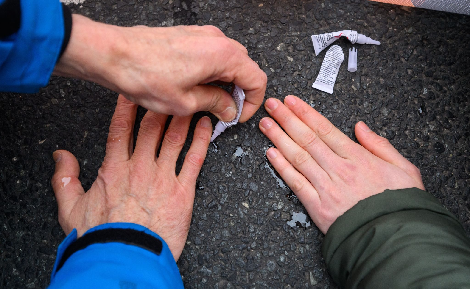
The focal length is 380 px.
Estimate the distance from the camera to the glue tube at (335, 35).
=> 41.1 cm, roughly.
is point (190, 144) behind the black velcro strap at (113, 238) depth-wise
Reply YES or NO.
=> YES
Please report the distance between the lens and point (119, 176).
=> That's 37.1 cm.
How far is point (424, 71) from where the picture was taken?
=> It's roughly 42.5 cm from the lens.
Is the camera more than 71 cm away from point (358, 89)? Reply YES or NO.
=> NO
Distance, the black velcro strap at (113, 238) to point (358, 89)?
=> About 28.9 cm apart.
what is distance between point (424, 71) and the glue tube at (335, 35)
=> Around 10.9 cm.
